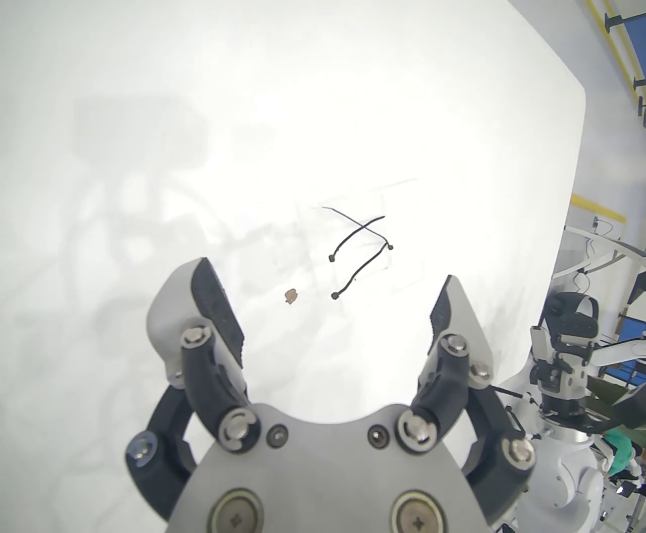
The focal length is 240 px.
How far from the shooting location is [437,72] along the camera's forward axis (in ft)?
0.769

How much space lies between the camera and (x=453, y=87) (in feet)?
0.814

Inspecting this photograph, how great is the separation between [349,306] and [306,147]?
15.2 cm

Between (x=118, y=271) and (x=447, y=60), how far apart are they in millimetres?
351

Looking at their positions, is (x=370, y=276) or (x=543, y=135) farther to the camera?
(x=543, y=135)

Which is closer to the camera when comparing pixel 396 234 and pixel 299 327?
pixel 299 327

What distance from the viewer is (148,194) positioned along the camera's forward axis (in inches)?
5.99

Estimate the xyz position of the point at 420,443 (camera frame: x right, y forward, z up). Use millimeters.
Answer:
(22, 55, -42)

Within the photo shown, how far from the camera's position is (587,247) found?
240.4 cm

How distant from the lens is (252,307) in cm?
20.0

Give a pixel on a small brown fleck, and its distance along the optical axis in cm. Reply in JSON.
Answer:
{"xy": [289, 297], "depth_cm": 21.4}

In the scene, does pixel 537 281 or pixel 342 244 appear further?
pixel 537 281

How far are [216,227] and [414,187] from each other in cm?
19.8

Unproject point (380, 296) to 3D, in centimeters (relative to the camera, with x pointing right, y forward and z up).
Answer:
(5.7, 26.5, -3.3)

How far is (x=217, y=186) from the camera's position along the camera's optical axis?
0.556ft

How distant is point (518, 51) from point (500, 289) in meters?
0.341

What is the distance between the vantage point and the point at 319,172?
20.3 centimetres

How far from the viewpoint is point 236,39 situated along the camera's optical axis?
0.155 metres
